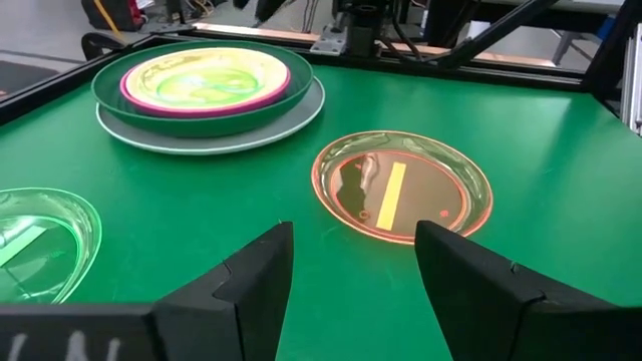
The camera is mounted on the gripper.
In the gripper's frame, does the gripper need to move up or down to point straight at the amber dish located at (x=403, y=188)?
down
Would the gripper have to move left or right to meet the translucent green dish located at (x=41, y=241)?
left
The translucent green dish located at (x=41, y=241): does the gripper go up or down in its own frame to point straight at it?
down
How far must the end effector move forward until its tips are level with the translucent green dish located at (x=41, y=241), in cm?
10.6
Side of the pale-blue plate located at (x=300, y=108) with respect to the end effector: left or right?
left
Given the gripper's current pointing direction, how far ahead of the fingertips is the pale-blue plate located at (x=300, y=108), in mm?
287
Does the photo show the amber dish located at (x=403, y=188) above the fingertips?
yes
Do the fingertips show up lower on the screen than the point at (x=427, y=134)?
yes
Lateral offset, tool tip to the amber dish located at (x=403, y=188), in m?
right 0.062
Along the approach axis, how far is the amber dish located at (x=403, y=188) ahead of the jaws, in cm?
18.0
